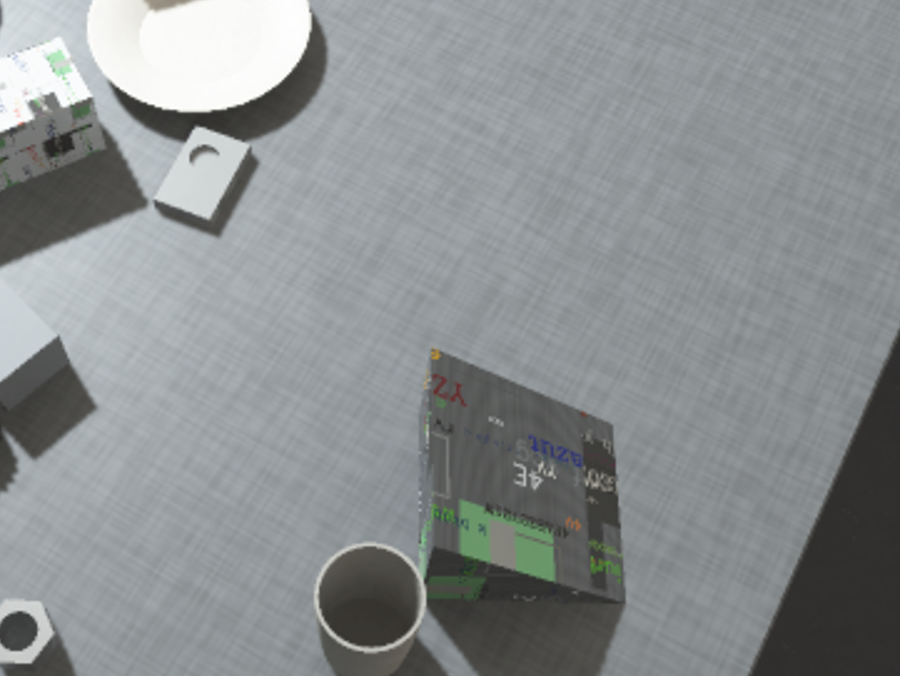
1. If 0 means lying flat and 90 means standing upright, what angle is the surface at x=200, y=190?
0°
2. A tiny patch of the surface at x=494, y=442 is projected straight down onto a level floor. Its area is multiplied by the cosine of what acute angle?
39°
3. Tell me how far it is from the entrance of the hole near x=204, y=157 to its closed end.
4 mm
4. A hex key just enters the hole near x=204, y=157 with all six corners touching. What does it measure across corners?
19 mm
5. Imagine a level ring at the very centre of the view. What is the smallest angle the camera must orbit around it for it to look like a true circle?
28°
